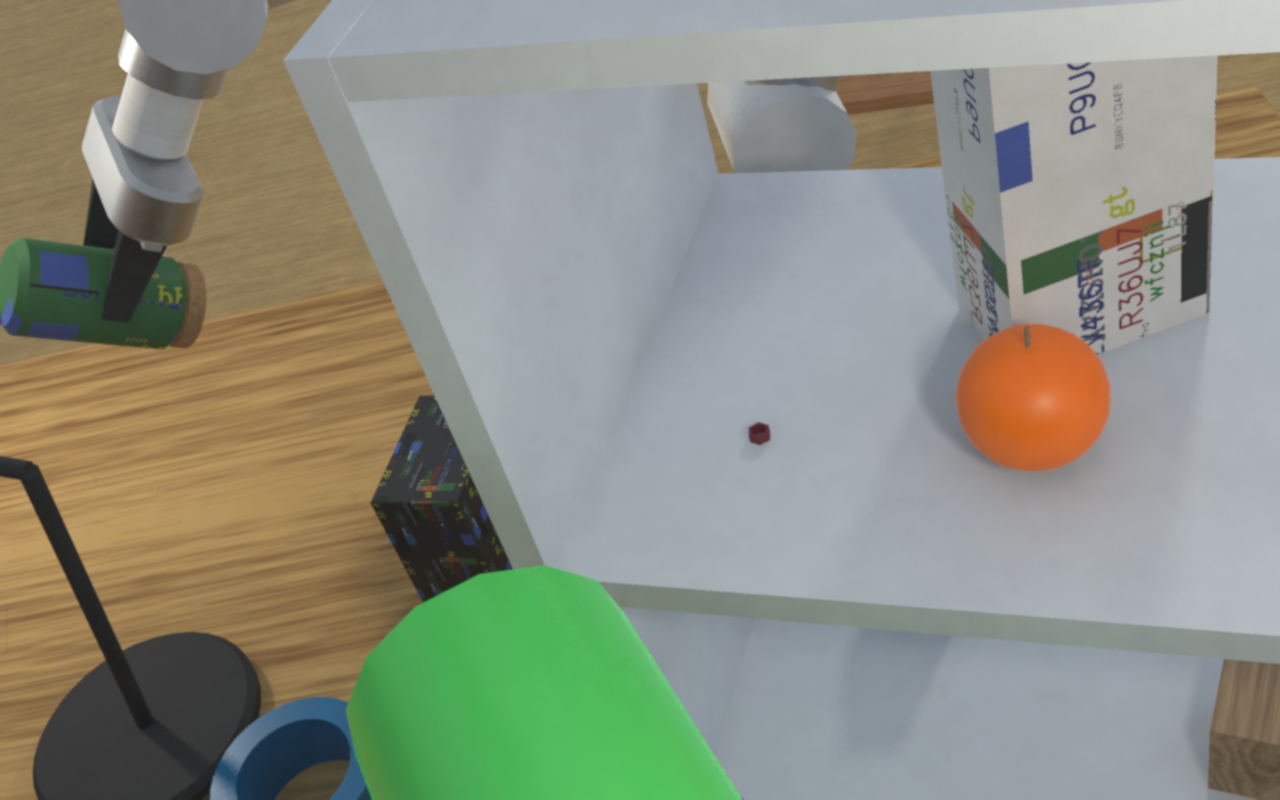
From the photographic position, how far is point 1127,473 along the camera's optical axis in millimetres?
622

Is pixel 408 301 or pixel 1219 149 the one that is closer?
pixel 408 301

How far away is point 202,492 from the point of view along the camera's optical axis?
1.213m

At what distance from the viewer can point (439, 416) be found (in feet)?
3.194

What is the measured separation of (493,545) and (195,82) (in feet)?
1.183

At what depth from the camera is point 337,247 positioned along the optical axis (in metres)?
2.915

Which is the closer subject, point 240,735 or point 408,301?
point 408,301

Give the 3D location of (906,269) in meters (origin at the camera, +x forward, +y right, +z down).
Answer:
(0.756, 0.138, -0.068)

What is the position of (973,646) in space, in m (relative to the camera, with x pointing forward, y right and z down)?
(0.900, 0.206, 0.152)

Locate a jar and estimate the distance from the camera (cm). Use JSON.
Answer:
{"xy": [77, 293], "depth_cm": 101.4}

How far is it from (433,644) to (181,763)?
23.64 inches

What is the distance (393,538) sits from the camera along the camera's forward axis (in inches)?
37.41

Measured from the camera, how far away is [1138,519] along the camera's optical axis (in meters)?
0.603

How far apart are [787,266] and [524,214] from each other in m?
0.205

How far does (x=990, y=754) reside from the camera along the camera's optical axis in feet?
2.766

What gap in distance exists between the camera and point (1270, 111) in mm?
1246

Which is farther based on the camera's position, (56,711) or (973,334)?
(56,711)

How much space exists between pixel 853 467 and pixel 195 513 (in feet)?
2.323
